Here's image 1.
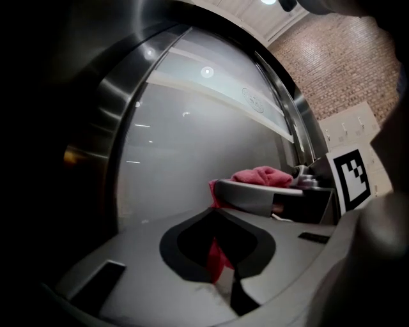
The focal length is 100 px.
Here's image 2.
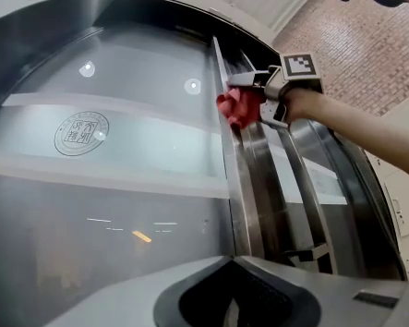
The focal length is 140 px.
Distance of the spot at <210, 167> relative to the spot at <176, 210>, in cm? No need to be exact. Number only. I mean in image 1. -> 11
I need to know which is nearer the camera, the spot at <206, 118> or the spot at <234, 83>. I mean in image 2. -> spot at <234, 83>
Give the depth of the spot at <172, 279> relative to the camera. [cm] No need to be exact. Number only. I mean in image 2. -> 6
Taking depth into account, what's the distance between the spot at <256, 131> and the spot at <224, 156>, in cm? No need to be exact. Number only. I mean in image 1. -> 20
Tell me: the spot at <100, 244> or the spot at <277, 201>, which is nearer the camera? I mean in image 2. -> spot at <100, 244>
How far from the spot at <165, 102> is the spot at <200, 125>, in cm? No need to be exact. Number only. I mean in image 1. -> 10
